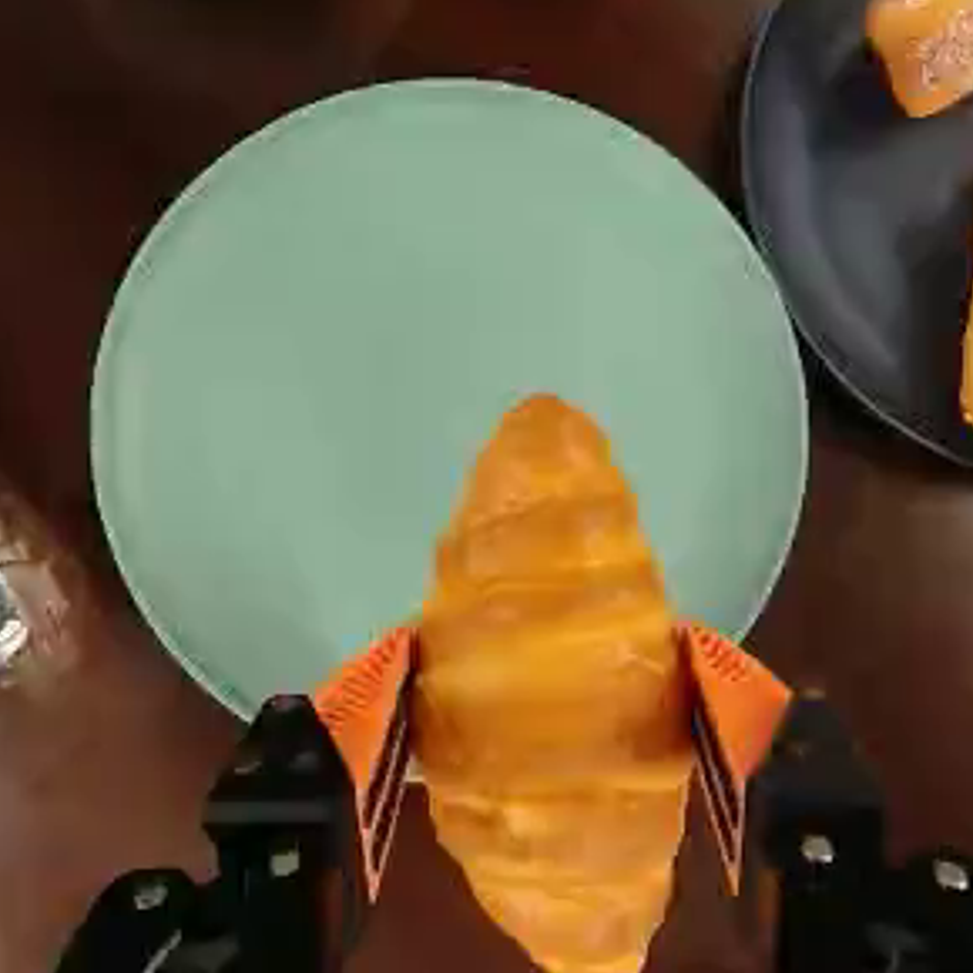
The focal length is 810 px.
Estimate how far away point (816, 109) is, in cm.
32.4
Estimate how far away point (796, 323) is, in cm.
30.6
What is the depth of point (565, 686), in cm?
16.7
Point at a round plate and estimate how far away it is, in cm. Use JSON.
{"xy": [296, 390], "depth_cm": 29.5}
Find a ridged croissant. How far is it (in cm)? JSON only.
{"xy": [555, 729], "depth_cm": 16.7}
